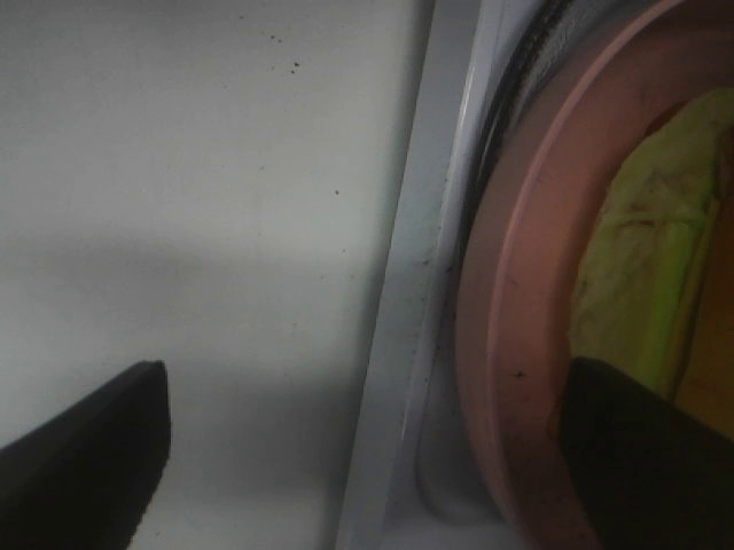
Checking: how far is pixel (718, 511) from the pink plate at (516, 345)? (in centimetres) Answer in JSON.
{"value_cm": 11.5}
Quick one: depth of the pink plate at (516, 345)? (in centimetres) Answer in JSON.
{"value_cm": 18.8}
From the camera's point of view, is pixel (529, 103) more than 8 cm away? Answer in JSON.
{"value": true}
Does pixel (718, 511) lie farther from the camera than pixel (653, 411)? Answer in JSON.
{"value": false}
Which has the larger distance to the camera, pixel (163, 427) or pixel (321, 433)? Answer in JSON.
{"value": "pixel (321, 433)"}
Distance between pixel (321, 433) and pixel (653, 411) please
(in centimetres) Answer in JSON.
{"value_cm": 15.5}
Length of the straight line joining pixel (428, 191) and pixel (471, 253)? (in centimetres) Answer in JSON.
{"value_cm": 2.9}
